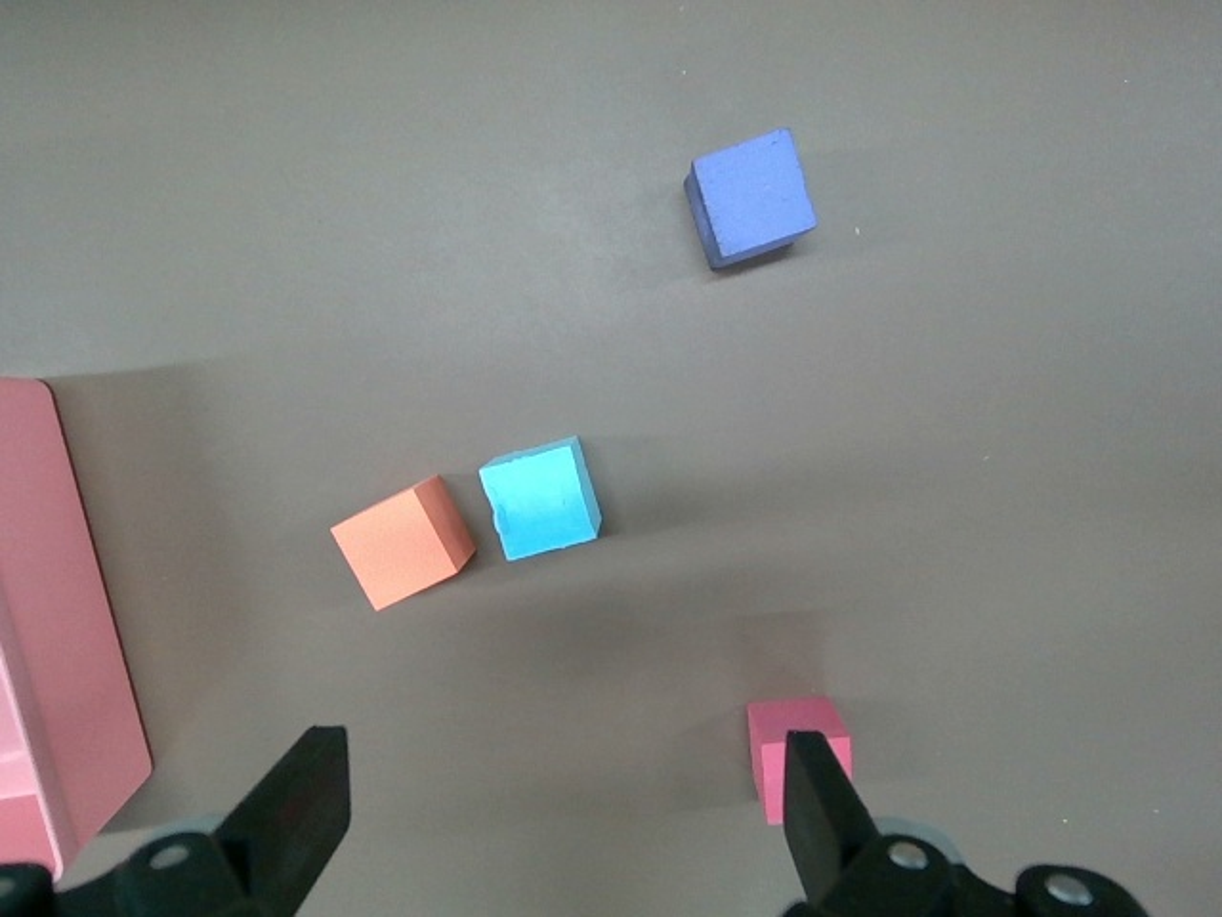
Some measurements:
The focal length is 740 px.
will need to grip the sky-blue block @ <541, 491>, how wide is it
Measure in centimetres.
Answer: 6.2 cm
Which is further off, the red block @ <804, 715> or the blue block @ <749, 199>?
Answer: the red block
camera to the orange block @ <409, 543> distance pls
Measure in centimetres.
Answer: 45.8 cm
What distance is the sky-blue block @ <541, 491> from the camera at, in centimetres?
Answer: 44.9 cm
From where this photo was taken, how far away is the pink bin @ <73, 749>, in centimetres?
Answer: 46.4 cm
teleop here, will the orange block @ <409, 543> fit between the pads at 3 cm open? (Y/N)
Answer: N
